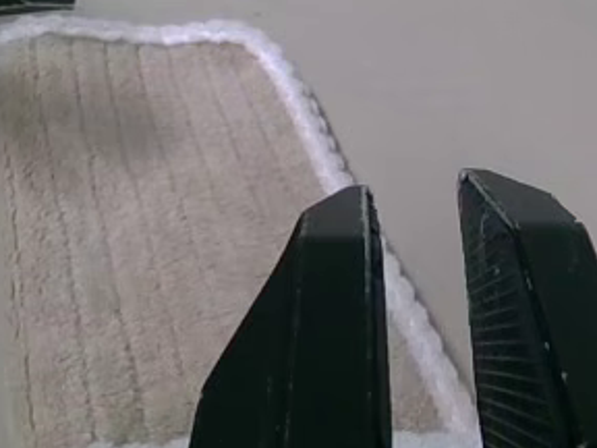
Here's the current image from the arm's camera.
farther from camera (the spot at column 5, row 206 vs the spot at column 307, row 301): The spot at column 5, row 206
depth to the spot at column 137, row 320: 229 mm
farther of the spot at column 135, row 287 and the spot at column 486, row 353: The spot at column 135, row 287
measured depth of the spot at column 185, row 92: 306 mm
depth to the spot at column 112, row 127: 284 mm
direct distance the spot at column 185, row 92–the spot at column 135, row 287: 96 mm
